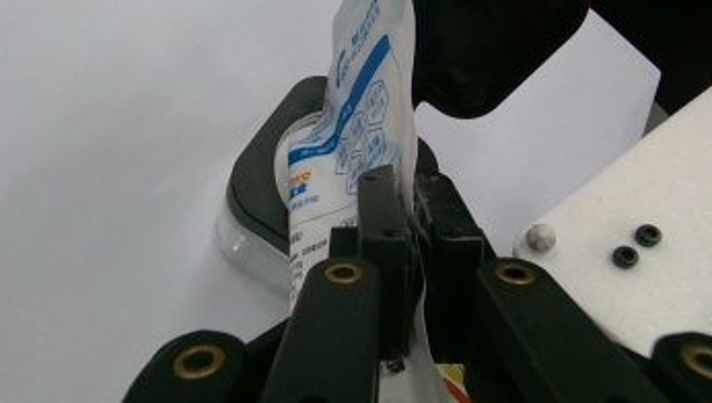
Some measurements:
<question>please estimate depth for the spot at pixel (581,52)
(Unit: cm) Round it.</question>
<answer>The camera is 40 centimetres from the spot at pixel (581,52).</answer>
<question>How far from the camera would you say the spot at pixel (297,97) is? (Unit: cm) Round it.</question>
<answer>18 centimetres from the camera.</answer>
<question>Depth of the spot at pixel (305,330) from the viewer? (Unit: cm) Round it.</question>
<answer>Estimated at 6 centimetres.</answer>
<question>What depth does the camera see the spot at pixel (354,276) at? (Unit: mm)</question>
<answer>Its depth is about 75 millimetres.</answer>
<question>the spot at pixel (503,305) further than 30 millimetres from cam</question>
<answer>Yes</answer>
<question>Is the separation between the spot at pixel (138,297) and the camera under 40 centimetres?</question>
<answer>Yes</answer>
